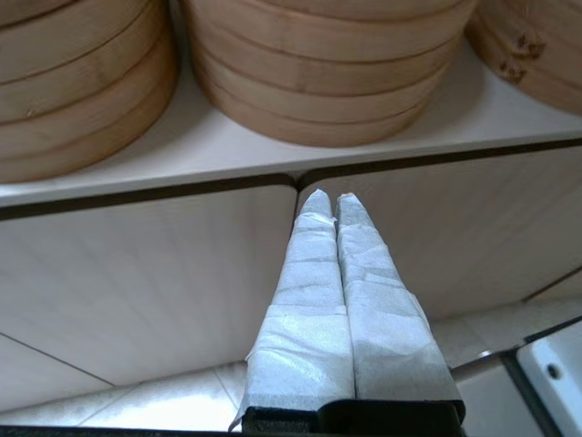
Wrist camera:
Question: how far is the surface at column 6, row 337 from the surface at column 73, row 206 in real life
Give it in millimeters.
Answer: Estimated: 384 millimeters.

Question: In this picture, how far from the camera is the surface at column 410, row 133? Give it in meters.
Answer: Its depth is about 0.380 meters.

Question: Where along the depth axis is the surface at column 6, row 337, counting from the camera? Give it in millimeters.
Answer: Roughly 592 millimeters.

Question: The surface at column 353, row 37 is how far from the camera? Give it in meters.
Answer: 0.267 meters from the camera.

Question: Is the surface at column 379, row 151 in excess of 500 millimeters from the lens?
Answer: No

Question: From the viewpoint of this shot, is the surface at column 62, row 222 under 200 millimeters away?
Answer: No

